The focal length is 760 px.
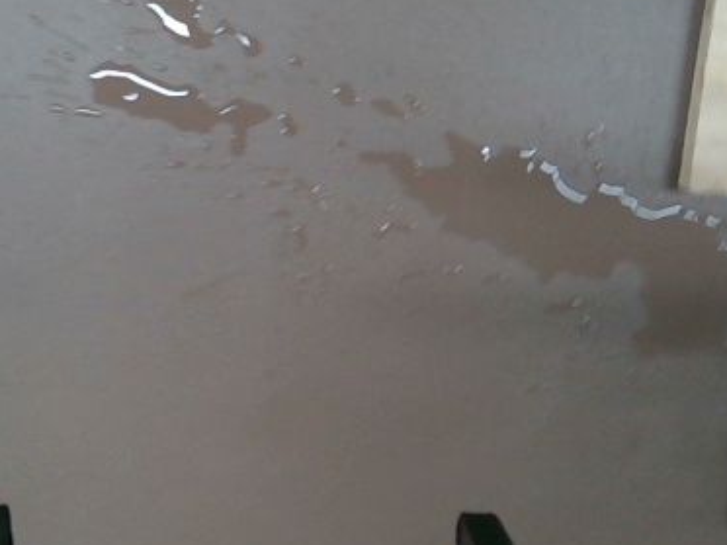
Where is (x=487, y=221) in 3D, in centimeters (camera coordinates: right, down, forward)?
(8.6, -3.6, 54.5)

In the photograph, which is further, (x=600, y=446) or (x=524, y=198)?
(x=600, y=446)

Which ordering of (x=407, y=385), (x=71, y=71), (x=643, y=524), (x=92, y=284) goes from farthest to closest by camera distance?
(x=643, y=524)
(x=407, y=385)
(x=92, y=284)
(x=71, y=71)

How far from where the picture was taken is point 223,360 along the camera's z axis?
21.76 inches

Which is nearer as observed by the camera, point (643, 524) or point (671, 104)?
point (671, 104)

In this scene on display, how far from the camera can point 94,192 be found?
517 millimetres

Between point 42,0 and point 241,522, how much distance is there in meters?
0.408

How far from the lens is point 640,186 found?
1.798 ft

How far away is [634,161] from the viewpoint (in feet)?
1.783

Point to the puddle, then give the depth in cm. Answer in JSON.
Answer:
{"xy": [532, 209], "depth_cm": 54.6}

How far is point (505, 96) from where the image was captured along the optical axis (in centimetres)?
52.6

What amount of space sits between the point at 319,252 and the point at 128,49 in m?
0.192

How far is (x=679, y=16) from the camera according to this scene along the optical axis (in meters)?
0.523

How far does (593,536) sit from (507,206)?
27.2 centimetres

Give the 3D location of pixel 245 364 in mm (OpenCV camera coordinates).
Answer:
(-88, 68, 555)

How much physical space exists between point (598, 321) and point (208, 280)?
28.5 cm

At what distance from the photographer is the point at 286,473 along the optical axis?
577 millimetres

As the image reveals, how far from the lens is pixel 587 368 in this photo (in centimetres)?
57.7
